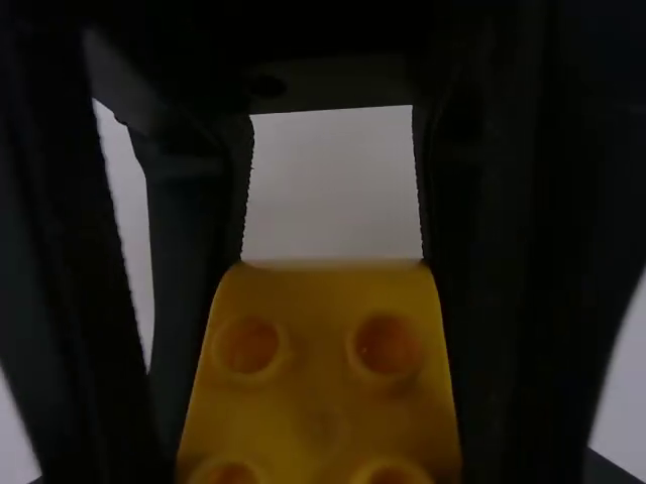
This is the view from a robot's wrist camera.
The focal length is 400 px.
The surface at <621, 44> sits 0.027 meters from the camera.
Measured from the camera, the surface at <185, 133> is 0.068 meters away.
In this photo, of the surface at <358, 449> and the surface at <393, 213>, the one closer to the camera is the surface at <358, 449>.
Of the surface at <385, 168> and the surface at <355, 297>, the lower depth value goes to the surface at <355, 297>.
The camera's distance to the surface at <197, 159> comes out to 0.077 meters.
